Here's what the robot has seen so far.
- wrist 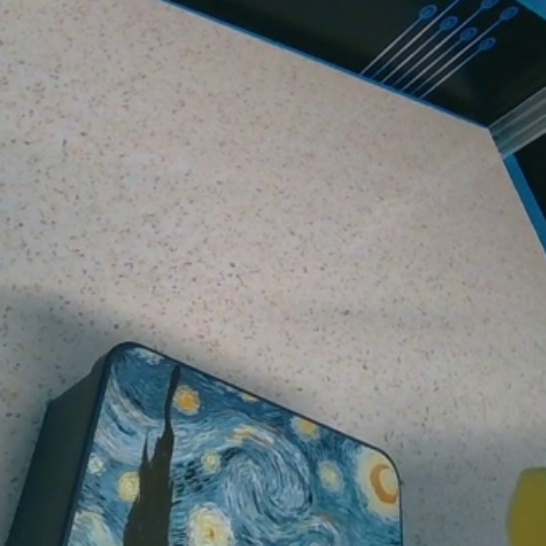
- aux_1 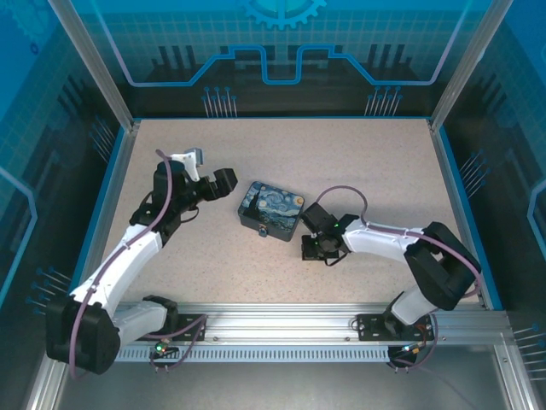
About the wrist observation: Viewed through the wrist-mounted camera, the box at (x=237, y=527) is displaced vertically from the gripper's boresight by 0.141 meters down.
